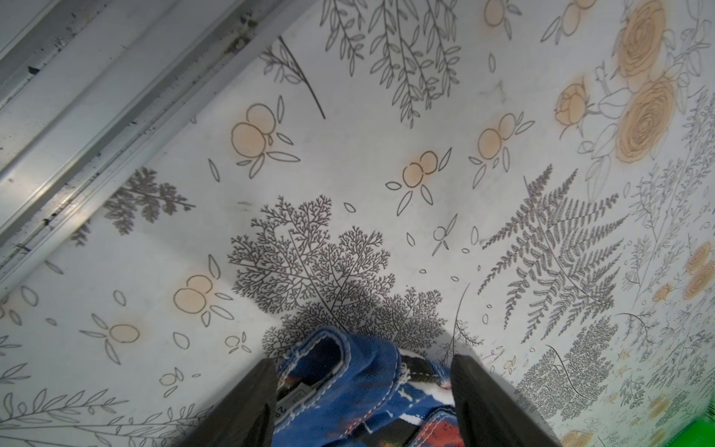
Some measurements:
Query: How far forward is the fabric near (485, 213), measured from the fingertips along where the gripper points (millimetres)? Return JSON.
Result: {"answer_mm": 54}
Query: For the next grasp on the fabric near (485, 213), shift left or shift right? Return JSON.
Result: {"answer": "right"}
